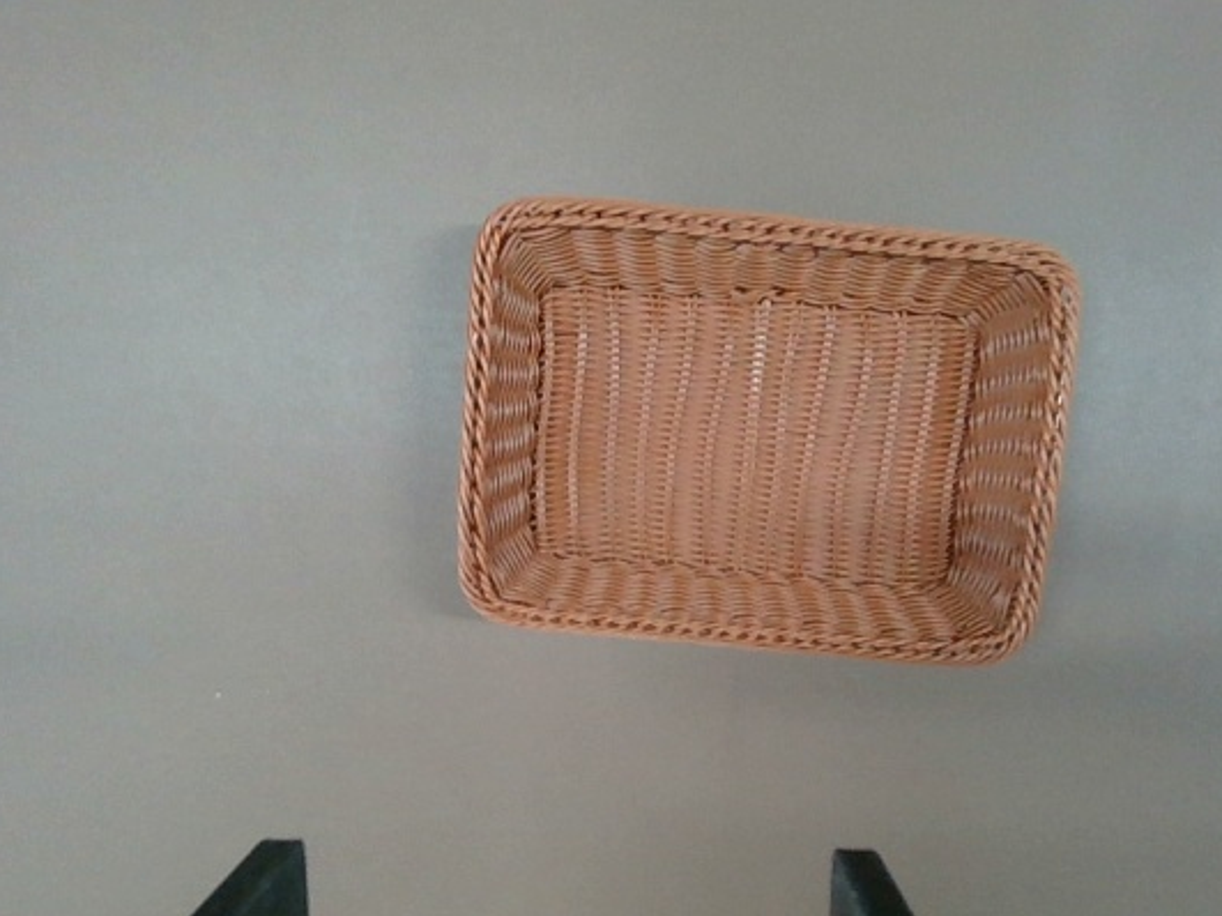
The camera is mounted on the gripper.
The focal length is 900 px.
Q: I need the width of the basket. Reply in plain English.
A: Looks like 0.244 m.
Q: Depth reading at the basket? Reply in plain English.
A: Maybe 0.570 m.
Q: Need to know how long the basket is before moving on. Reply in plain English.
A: Approximately 0.343 m.
